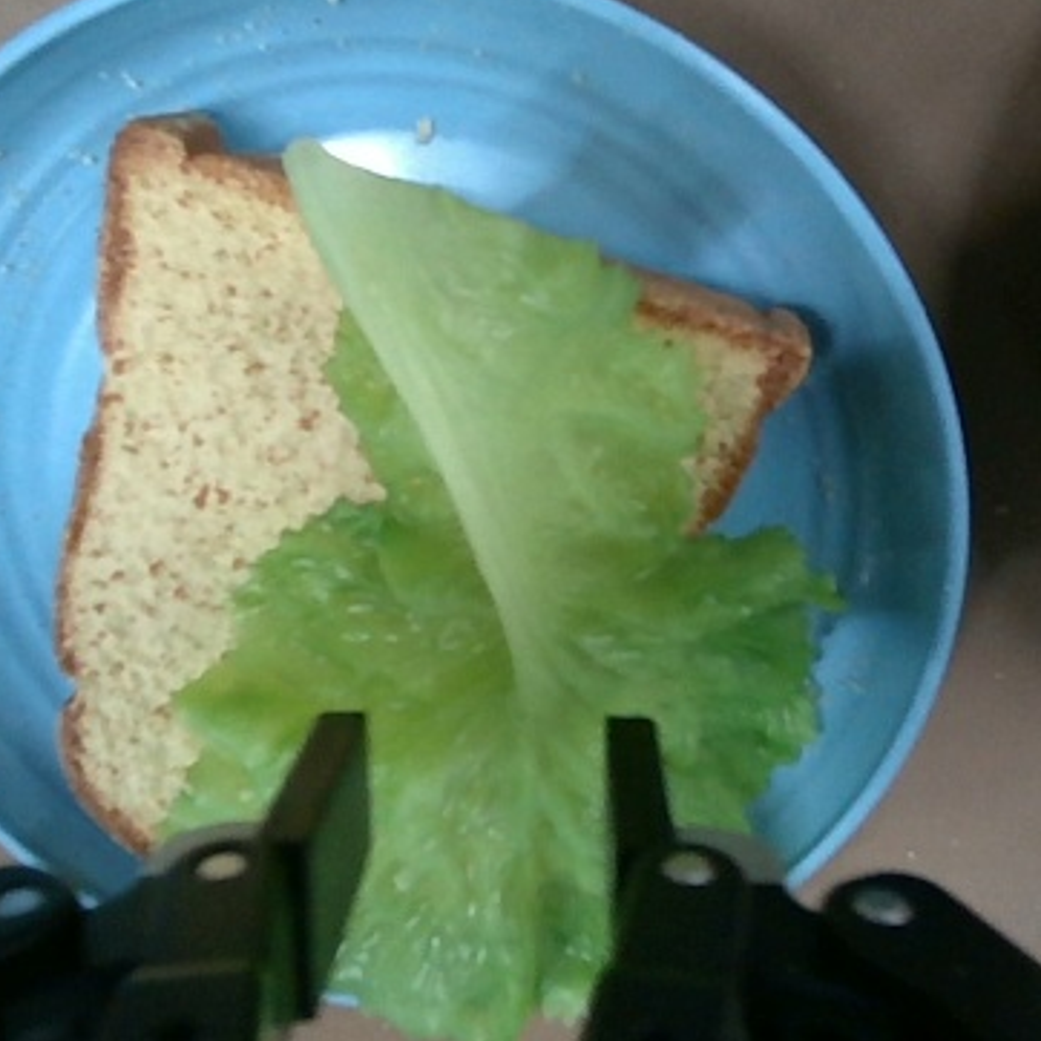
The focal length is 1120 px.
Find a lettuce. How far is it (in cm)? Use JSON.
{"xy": [521, 590], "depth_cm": 15.5}
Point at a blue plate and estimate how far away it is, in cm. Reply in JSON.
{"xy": [490, 79], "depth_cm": 18.3}
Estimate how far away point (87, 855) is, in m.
0.225
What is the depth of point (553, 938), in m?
0.159
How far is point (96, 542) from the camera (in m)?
0.201
